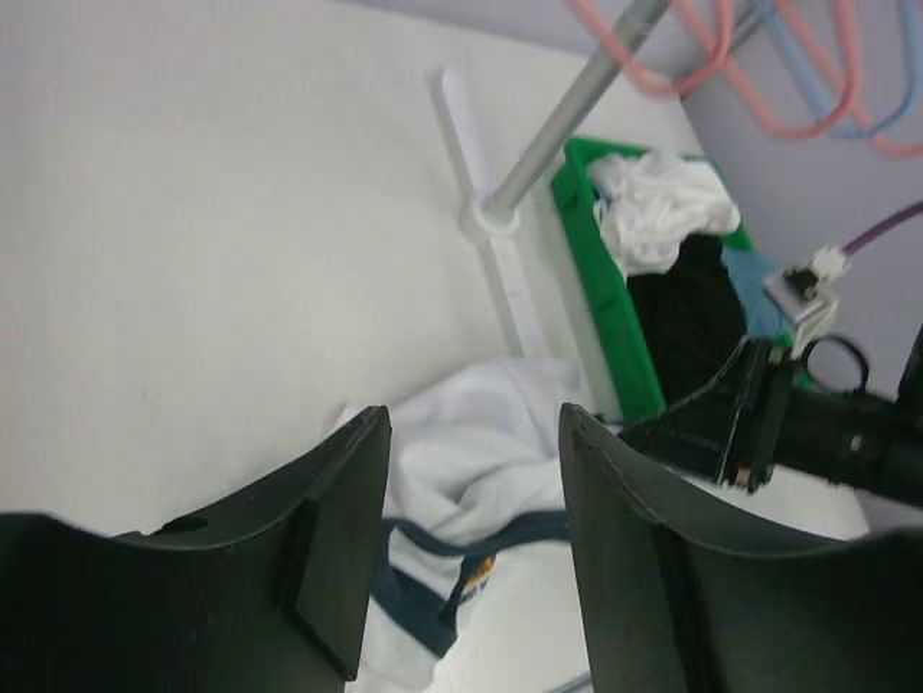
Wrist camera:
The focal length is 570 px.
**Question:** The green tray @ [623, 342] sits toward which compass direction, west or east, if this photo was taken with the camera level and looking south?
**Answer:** west

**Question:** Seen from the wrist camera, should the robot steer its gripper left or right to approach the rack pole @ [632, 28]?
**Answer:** right

